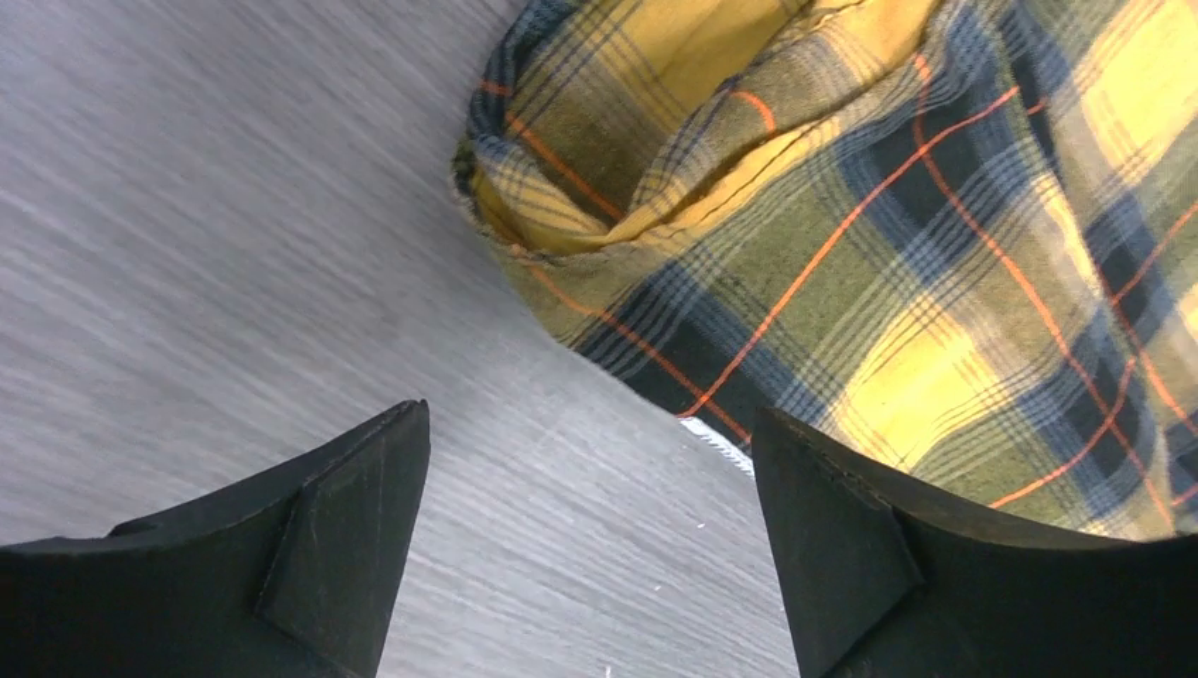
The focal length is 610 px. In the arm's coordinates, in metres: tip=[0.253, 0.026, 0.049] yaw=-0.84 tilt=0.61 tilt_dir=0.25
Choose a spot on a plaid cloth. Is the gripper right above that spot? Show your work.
Plaid cloth: pixel (834, 205)
Going straight down, the gripper lands at: (552, 362)
Error right in the picture ~ 0.085 m
Error up in the picture ~ 0.045 m
Picture right, in the arm's axes = (cos(yaw), sin(yaw)) = (cos(-0.84), sin(-0.84)) = (0.667, -0.745)
Picture up, in the arm's axes = (-sin(yaw), cos(yaw)) = (0.745, 0.667)
Move = error right * picture right + error up * picture up = 0.085 * (0.667, -0.745) + 0.045 * (0.745, 0.667) = (0.090, -0.033) m
New position = tip + move = (0.253, 0.026) + (0.090, -0.033) = (0.343, -0.007) m
Length of the move = sqrt(0.090**2 + (-0.033)**2) = 0.096 m
Lined up (within 0.02 m)? 0.096 >= 0.02, so no
